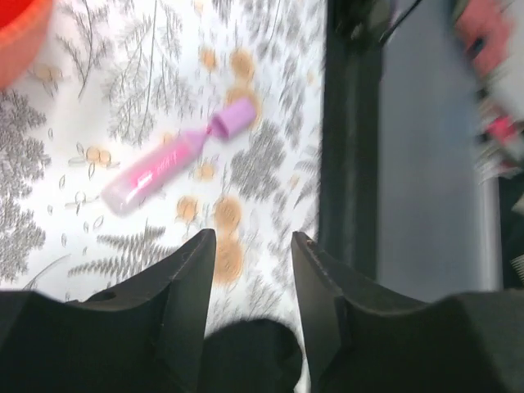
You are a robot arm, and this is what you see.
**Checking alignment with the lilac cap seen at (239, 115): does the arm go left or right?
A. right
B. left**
B

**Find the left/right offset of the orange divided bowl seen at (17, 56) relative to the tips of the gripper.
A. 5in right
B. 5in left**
B

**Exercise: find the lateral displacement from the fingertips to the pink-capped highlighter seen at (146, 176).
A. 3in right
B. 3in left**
B

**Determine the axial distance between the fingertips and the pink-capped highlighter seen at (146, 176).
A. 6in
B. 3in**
B

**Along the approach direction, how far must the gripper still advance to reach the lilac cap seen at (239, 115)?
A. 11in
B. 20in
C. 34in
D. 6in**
D

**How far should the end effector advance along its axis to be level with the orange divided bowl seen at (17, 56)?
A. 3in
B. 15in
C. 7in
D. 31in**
A

